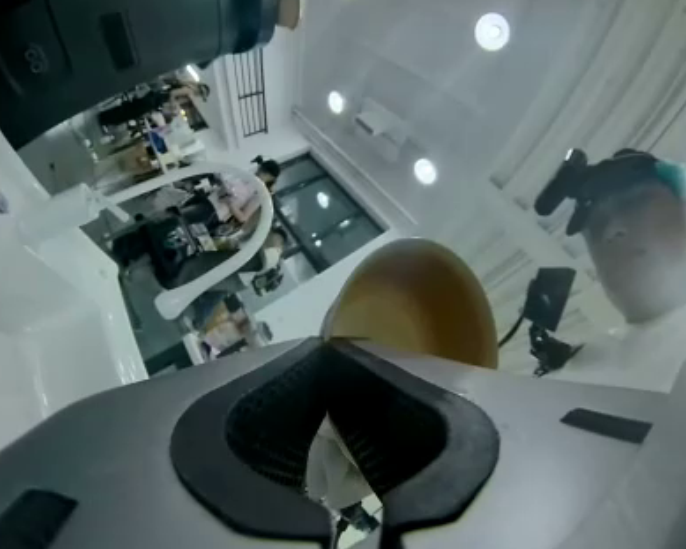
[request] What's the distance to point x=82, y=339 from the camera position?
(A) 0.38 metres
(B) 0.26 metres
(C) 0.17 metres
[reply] A
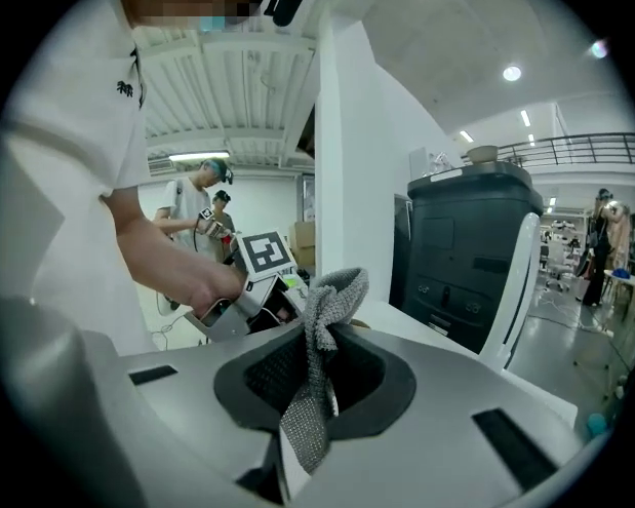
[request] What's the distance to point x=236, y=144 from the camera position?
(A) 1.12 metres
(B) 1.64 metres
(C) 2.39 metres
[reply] C
